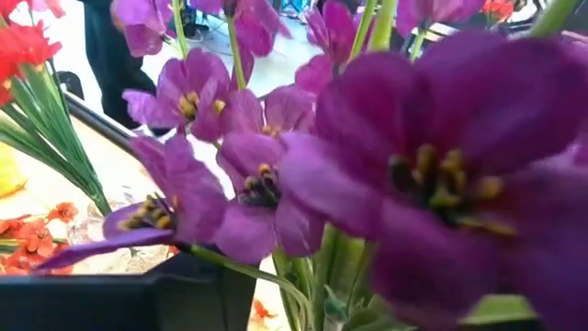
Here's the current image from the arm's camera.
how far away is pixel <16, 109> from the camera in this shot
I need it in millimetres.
182mm.
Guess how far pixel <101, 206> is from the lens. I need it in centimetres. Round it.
25cm.
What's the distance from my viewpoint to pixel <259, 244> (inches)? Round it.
3in.
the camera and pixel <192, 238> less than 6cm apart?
Nope.
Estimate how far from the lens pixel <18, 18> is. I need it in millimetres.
160mm.
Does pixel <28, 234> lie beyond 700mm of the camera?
Nope.
